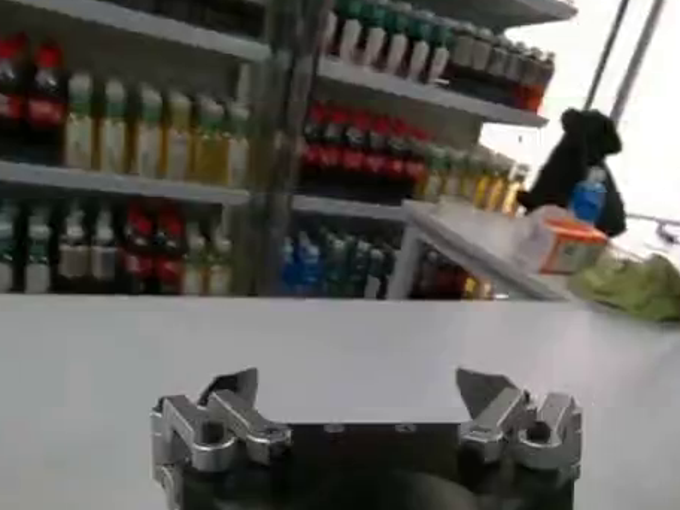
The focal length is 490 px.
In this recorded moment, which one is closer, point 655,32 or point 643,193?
point 655,32

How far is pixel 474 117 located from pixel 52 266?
4.985 feet

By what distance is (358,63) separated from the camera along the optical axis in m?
1.355

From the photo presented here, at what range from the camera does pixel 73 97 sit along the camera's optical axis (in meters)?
1.059

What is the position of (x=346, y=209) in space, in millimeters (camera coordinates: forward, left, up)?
(1417, -18, 130)

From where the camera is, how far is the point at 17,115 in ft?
3.346

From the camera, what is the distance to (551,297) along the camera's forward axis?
893mm

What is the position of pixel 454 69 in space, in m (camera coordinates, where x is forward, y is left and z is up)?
(1.472, -0.339, 0.553)

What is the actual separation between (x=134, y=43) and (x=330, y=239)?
0.775 meters

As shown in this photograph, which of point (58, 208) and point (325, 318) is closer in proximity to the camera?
point (325, 318)

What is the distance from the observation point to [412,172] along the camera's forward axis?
4.893 feet

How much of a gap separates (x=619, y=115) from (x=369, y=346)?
8.570 ft

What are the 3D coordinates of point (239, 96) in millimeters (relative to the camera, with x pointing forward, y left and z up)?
(1529, 315, 495)

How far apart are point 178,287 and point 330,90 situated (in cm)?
79.0

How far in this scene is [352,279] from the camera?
60.32 inches

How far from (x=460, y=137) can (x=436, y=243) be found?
0.850m

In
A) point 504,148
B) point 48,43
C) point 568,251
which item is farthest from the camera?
point 504,148

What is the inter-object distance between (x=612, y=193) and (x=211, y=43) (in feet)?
3.767

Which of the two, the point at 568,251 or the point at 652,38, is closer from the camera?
the point at 568,251

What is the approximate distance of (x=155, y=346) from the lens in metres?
0.424

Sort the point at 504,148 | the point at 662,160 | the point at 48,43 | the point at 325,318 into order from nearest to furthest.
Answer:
the point at 325,318, the point at 48,43, the point at 504,148, the point at 662,160

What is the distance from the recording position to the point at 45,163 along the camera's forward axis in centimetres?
105.7

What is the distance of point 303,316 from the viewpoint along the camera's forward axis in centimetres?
54.2
